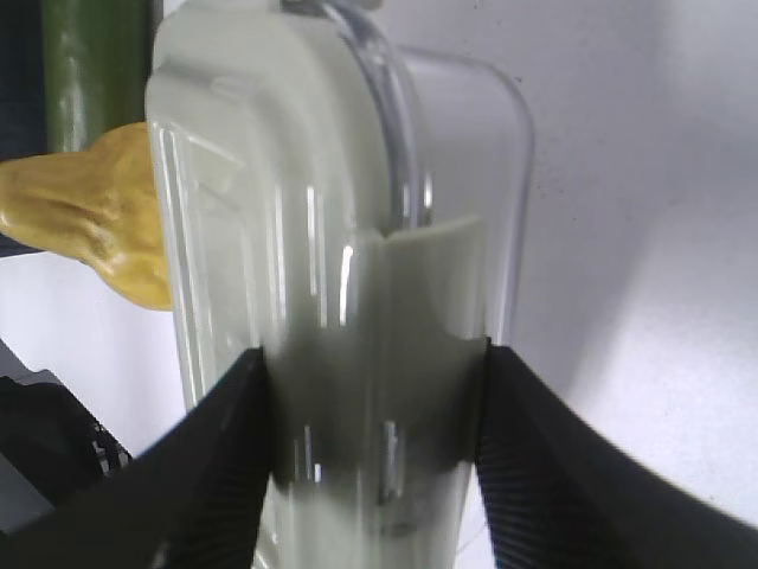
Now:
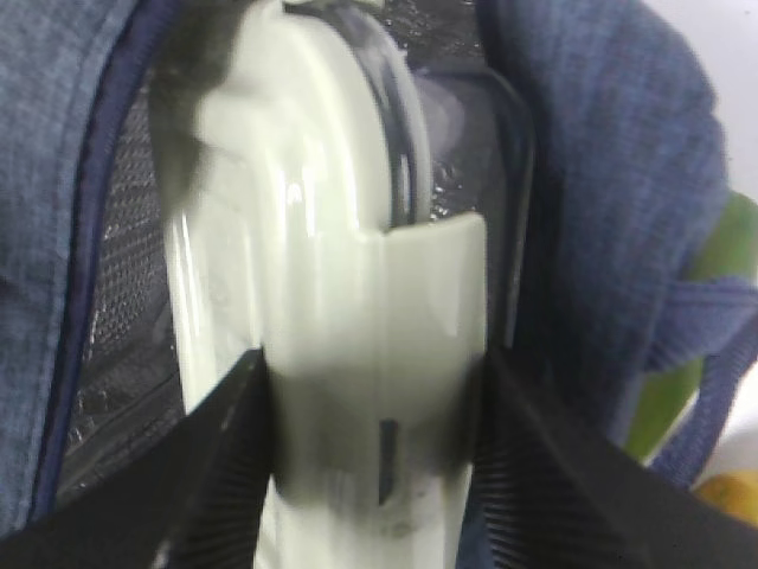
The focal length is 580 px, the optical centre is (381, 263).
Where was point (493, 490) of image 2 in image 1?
on the gripper
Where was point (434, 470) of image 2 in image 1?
moved
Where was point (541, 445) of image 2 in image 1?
on the gripper
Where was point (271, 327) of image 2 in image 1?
moved
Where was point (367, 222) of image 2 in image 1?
moved
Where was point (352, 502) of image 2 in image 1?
moved
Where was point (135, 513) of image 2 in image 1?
on the gripper
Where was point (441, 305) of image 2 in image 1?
moved
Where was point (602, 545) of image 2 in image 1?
on the gripper
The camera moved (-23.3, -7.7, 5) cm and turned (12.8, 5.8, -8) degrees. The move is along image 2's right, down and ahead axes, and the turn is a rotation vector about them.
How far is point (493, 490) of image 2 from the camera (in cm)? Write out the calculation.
In image 1: it moves with the camera, so can't triangulate
Depth ≈ 10.1 cm
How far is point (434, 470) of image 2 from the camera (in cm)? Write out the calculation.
In image 1: it moved, so can't triangulate
Depth ≈ 9.9 cm
